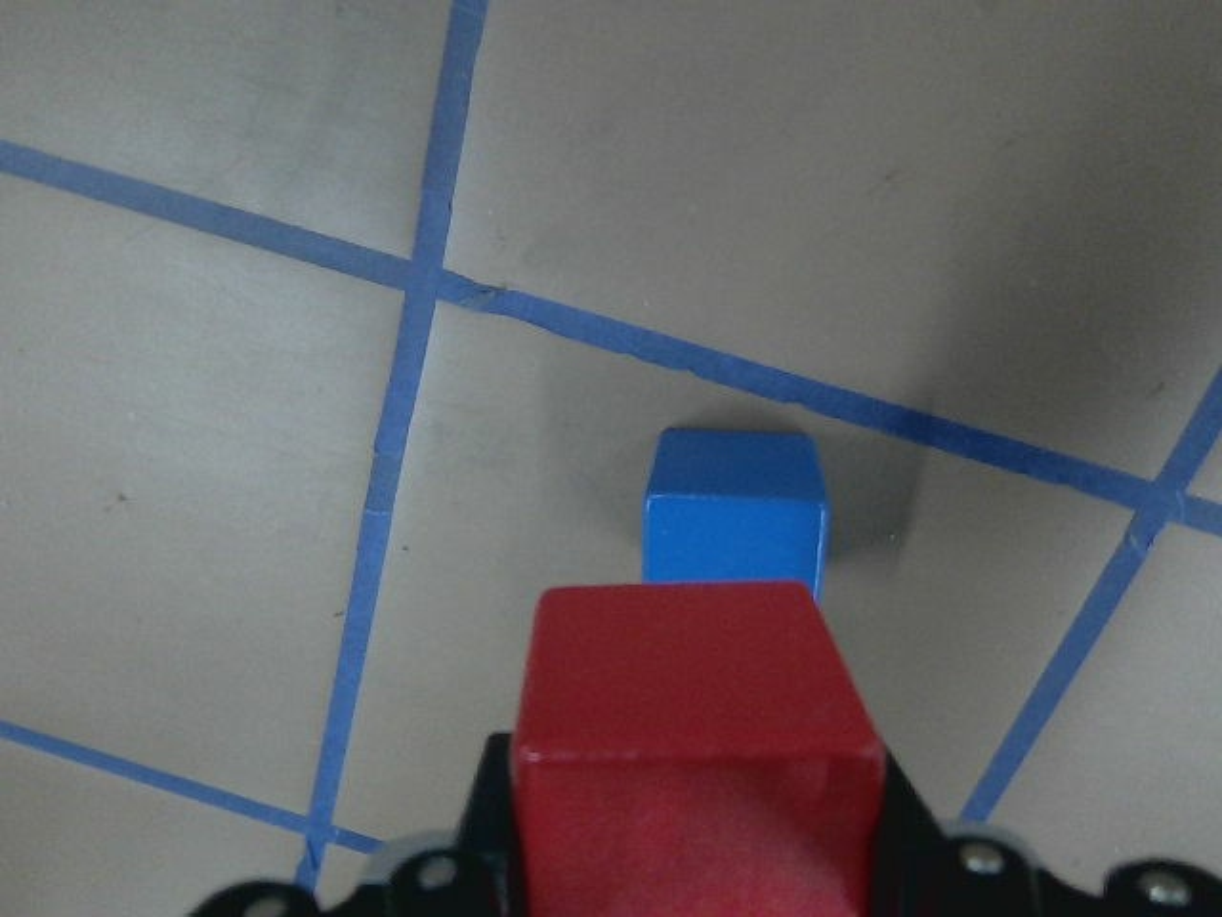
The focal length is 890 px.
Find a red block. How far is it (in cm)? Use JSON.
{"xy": [697, 749], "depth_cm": 12.0}
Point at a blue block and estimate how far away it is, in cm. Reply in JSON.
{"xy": [736, 501], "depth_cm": 23.6}
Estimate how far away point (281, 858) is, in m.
0.378
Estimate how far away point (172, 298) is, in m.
0.286
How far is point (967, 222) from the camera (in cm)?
24.7
